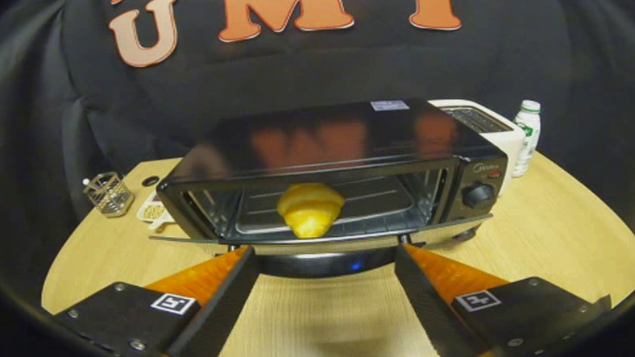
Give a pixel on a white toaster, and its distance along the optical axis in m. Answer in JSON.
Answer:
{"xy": [489, 122], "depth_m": 0.431}

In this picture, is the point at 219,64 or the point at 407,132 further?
the point at 219,64

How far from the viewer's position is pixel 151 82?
2.360 feet

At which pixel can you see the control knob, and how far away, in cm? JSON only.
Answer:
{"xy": [477, 195], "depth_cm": 24.8}

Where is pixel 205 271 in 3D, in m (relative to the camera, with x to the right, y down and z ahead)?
(-0.059, 0.056, 0.122)

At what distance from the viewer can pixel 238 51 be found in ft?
2.19

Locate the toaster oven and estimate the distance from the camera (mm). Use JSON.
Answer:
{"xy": [332, 172], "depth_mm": 250}

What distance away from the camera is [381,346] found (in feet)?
0.78

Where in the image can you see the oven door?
(320,242)

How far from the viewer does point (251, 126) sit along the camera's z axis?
0.39 metres

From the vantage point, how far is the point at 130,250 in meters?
0.42

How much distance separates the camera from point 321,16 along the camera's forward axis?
1.949 feet

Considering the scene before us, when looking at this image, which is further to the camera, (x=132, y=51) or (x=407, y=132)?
(x=132, y=51)

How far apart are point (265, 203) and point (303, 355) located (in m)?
0.27

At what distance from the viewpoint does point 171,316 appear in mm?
71

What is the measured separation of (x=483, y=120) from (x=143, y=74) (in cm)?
101.4

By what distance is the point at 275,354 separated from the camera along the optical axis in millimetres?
244

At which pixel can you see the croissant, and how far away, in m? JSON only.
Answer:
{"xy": [309, 208], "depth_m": 0.319}

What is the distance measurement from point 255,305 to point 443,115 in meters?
0.41

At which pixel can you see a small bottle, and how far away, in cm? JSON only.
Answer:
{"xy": [532, 129], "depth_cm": 41.3}

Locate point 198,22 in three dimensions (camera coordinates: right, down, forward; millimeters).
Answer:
(-367, -527, 599)

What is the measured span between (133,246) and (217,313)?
48.6 centimetres
